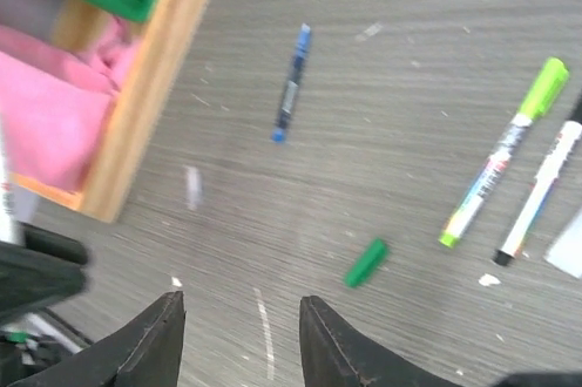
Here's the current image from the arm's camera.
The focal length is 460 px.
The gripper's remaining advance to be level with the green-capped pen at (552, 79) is 19.6 cm.
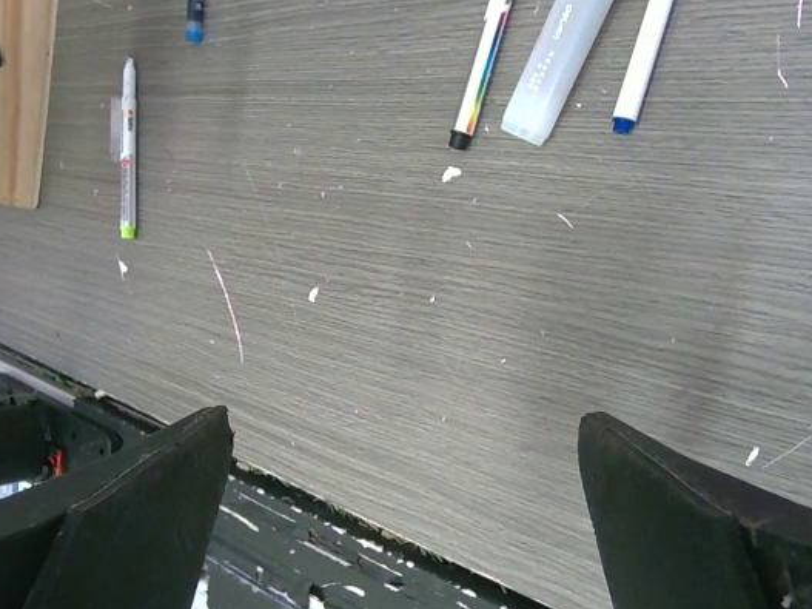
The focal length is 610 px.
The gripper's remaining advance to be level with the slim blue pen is 32.9 cm.
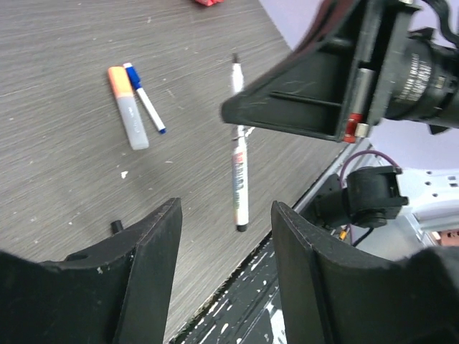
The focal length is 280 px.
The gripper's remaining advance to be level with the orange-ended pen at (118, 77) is 25.2 cm.
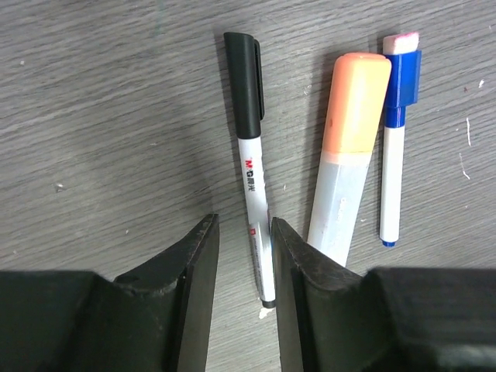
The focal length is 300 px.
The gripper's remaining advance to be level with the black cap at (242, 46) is 3.4 cm.
